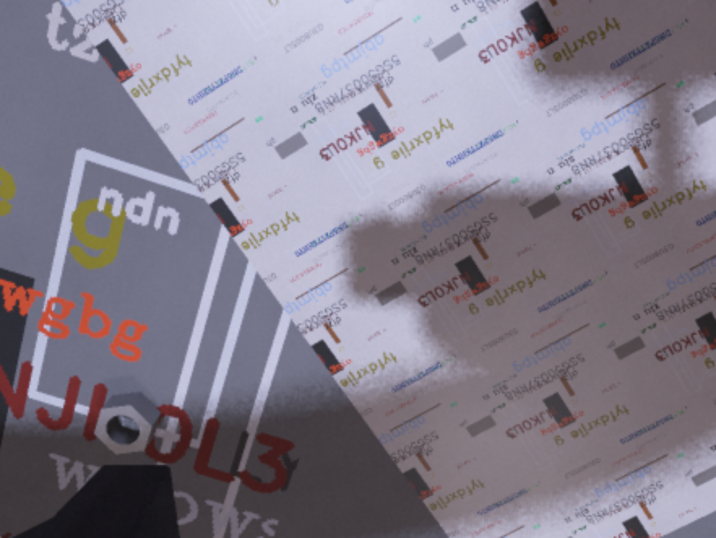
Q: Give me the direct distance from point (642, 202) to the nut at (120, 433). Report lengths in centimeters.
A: 21.1
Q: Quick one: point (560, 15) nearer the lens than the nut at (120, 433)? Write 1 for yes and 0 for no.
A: 1
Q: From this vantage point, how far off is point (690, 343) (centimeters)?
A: 29.7
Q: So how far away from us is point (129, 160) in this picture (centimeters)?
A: 29.9
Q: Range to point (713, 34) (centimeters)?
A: 26.0
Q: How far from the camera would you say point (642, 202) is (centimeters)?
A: 28.2
